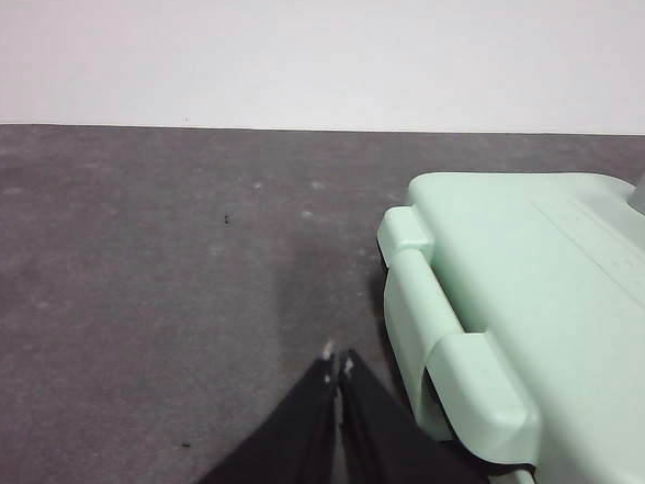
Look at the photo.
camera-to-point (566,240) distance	0.269 meters
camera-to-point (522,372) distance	0.185 meters
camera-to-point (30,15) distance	0.603 meters
